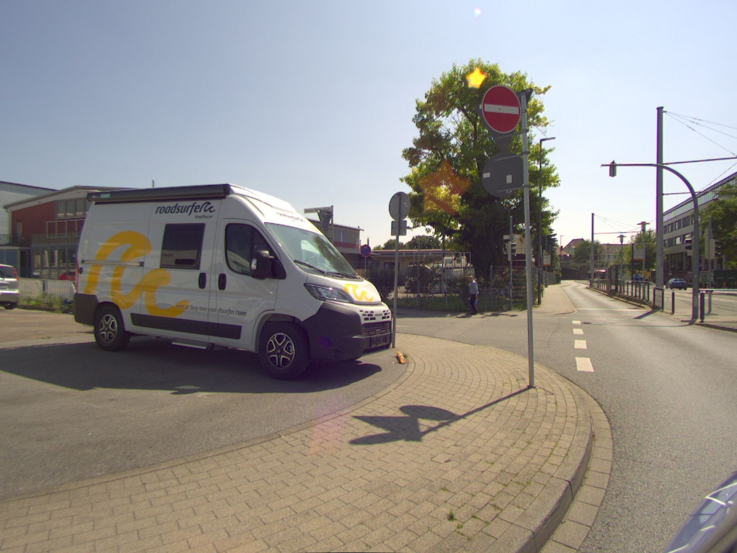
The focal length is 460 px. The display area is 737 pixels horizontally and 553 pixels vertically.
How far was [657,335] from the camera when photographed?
1264 cm

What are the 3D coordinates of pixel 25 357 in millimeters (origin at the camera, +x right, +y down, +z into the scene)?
(-4965, 1130, 6462)

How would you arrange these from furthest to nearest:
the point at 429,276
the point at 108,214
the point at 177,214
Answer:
the point at 429,276, the point at 108,214, the point at 177,214

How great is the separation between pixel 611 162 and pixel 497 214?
25.9 ft

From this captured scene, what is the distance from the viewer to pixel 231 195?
6511 mm

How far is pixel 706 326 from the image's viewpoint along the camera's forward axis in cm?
1500

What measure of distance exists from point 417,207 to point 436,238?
2506 mm

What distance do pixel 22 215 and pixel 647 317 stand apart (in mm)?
52094

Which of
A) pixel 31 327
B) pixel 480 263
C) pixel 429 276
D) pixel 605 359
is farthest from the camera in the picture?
pixel 480 263

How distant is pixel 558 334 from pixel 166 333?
10.1m

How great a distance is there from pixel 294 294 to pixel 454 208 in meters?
25.4

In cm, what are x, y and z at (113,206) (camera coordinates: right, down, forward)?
(-429, -113, 752)

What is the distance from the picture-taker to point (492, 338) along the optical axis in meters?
11.9

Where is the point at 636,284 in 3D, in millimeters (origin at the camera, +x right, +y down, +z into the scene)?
(18414, 540, 32109)

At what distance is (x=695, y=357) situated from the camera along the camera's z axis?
9.19 m

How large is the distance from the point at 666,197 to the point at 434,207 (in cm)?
1293

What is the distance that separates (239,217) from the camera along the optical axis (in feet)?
20.9

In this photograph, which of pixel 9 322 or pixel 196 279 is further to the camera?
pixel 9 322

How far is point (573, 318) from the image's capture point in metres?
18.1

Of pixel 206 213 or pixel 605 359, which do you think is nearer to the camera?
pixel 206 213

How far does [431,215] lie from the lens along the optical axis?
30013 mm

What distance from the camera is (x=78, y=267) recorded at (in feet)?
25.2

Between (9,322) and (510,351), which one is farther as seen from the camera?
(9,322)
